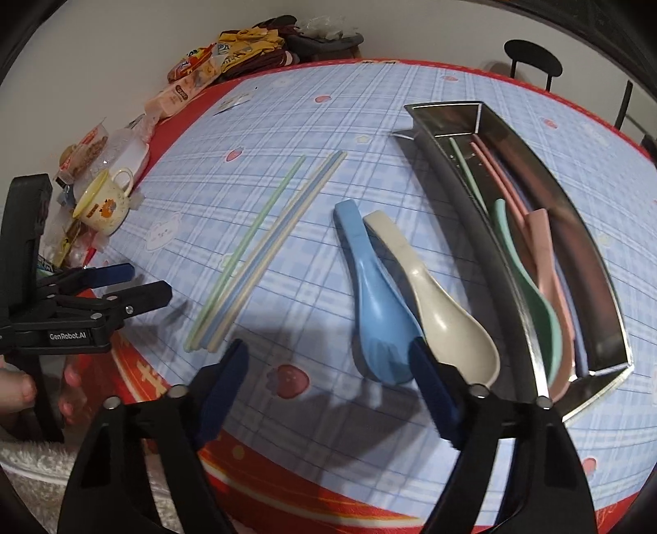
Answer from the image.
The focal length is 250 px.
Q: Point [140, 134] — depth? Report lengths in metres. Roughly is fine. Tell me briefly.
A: Relative to the camera, point [140, 134] sits at a depth of 0.44 metres.
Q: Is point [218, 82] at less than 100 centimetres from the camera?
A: Yes.
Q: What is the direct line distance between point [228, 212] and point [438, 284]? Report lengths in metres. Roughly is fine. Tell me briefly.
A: distance from point [228, 212] to point [438, 284] is roughly 0.21 metres
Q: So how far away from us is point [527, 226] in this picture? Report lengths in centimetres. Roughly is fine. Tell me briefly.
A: The distance between the lens and point [527, 226] is 15 centimetres.
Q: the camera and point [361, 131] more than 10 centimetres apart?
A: Yes.
